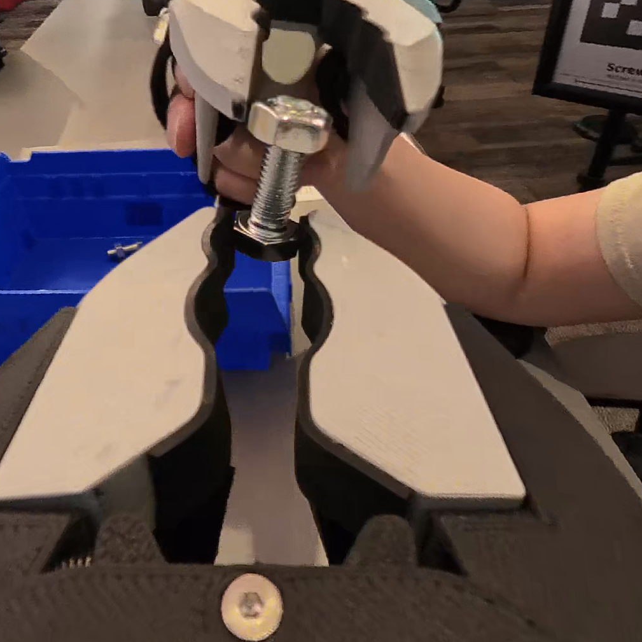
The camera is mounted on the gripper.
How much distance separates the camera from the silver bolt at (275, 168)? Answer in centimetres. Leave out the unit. 11.2
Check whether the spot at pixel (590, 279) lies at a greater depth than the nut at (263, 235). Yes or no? yes
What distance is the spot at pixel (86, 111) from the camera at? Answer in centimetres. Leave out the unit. 84.1
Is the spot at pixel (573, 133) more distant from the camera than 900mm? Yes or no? yes
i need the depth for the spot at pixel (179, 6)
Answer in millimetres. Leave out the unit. 125
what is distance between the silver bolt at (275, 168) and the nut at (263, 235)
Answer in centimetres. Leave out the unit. 1.7
